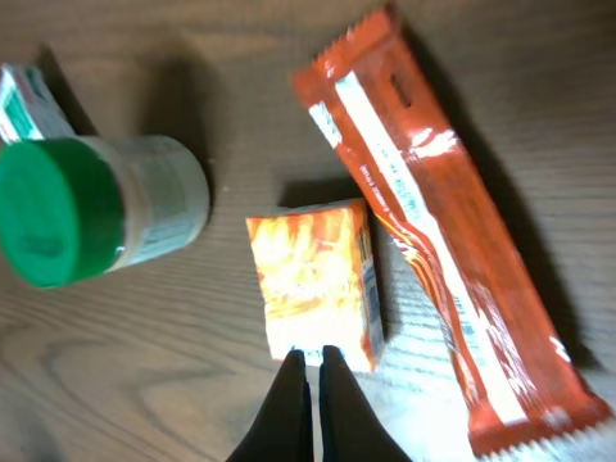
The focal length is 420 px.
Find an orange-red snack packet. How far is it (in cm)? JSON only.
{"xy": [363, 90], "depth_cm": 16.3}
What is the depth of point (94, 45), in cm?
25.6
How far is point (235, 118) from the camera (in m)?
0.216
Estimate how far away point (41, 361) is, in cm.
36.7
